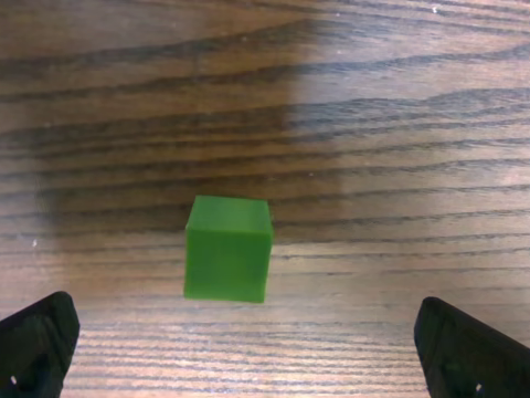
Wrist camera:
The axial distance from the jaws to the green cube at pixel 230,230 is 17 millimeters.
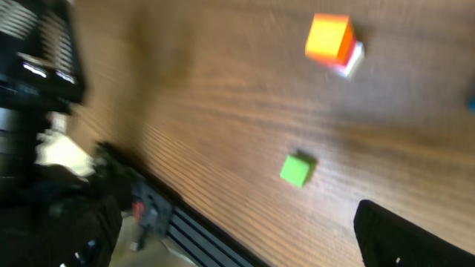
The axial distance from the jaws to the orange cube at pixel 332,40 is 132 millimeters.
